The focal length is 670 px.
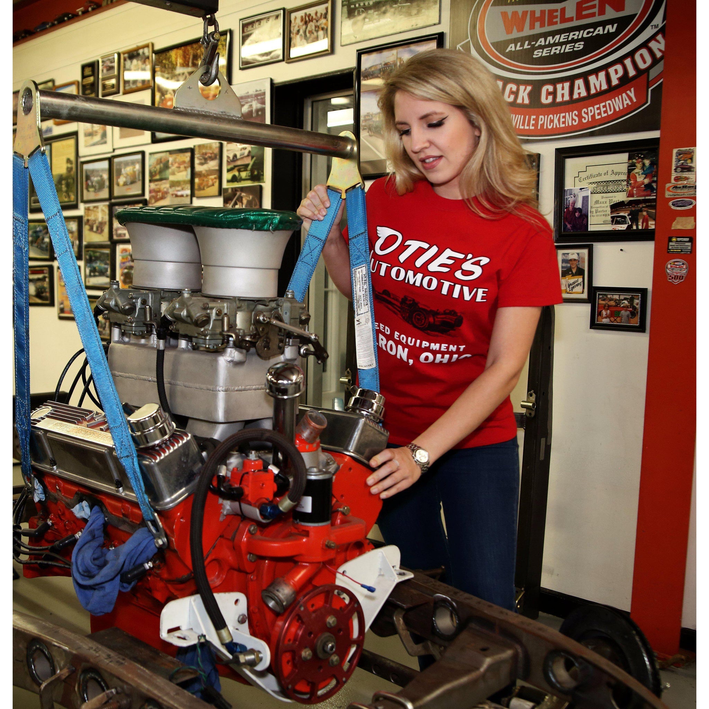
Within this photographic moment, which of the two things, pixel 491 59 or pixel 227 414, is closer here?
pixel 227 414

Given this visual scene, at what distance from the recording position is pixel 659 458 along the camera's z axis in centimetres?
257

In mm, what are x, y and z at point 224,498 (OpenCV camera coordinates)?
(-241, 268, 1247)

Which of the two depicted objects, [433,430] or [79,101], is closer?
[79,101]

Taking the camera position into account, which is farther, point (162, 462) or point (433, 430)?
point (433, 430)

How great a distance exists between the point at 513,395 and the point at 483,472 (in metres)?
1.47

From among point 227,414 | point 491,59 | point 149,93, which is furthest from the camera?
point 149,93

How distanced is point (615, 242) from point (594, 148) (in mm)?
409

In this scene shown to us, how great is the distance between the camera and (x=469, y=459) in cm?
172

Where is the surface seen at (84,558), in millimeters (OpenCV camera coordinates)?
(-516, 391, 1282)

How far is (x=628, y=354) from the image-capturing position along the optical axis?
2.81 meters

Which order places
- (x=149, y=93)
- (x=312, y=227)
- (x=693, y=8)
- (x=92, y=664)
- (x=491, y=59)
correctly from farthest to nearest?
(x=149, y=93) → (x=491, y=59) → (x=693, y=8) → (x=312, y=227) → (x=92, y=664)

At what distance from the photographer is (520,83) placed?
3006 mm

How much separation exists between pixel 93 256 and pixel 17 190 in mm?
4603

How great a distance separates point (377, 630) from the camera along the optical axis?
1598mm

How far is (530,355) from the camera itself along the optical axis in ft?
9.50

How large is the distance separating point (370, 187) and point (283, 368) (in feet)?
2.83

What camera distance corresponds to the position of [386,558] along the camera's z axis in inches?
55.7

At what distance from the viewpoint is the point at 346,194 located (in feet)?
5.51

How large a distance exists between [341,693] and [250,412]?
1.50 meters

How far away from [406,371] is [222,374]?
0.55 m

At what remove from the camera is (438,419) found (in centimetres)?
154

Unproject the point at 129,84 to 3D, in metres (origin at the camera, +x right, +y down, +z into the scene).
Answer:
(-1.71, -2.06, 5.10)
